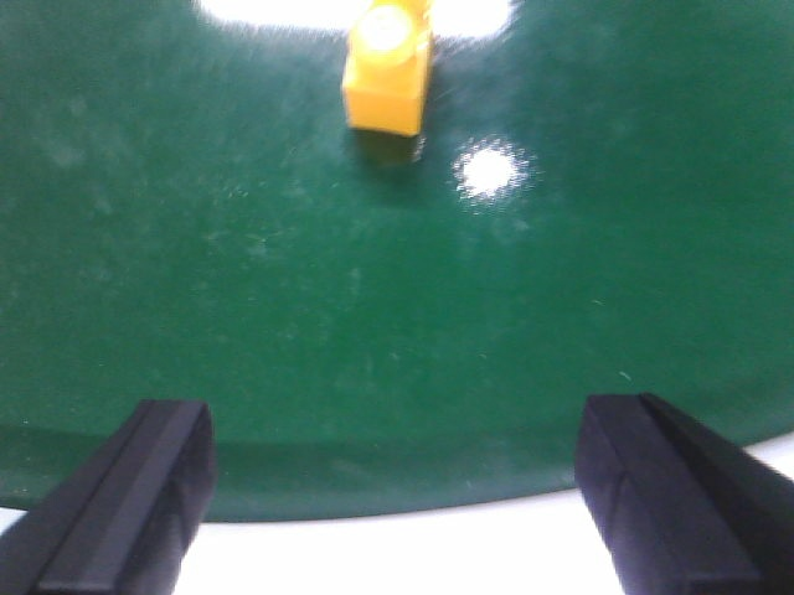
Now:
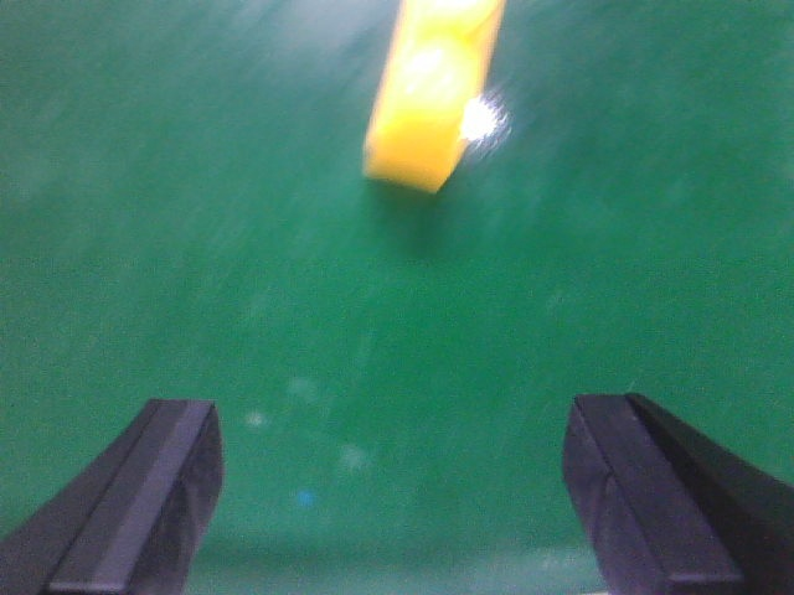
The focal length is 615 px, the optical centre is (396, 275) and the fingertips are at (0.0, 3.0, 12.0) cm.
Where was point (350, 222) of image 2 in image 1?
[336, 169]
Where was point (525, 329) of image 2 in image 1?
[497, 256]
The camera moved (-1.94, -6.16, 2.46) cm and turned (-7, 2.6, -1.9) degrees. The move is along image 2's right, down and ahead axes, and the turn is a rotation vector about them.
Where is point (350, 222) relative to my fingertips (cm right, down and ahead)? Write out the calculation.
In image 1: (336, 169)
Lens distortion: small
Without the rotation = (336, 169) rotated by (7, -2.6, 1.9) degrees = (310, 86)
Disparity in y = 86 - 222 = -136 px
Pixels from centre = 86 - 275 = -189 px
Depth = (focal length * move down - pixels from centre * move ahead) / disparity = (615 * (-6.16) - (-189) * 2.46) / (-136) = (-3788.4 - (-464.94)) / (-136) = -3323.46 / (-136) = 24.4 cm
Right of the camera = (x - centre x) * depth / focal length = (350 - 396) * 24.4 / 615 = -1.8 cm
Down from the camera = (y - centre y) * depth / focal length = (222 - 275) * 24.4 / 615 = -2.1 cm
Offset = (right, down, depth) - fingertips = (-1.8, -2.1, 24.4) - (0.0, 3.0, 12.0) = (-1.8, -5.1, 12.4) cm
Is that point where the fingertips would close? no
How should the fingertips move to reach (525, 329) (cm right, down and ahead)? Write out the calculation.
In image 1: (497, 256)
Lens distortion: small
Without the rotation = (497, 256) rotated by (7, -2.6, 1.9) degrees = (471, 183)
Disparity in y = 183 - 329 = -146 px
Pixels from centre = 183 - 275 = -92 px
Depth = (focal length * move down - pixels from centre * move ahead) / disparity = (615 * (-6.16) - (-92) * 2.46) / (-146) = (-3788.4 - (-226.32)) / (-146) = -3562.08 / (-146) = 24.4 cm
Right of the camera = (x - centre x) * depth / focal length = (525 - 396) * 24.4 / 615 = 5.1 cm
Down from the camera = (y - centre y) * depth / focal length = (329 - 275) * 24.4 / 615 = 2.1 cm
Offset = (right, down, depth) - fingertips = (5.1, 2.1, 24.4) - (0.0, 3.0, 12.0) = (5.1, -0.9, 12.4) cm
Is that point where the fingertips would close? no
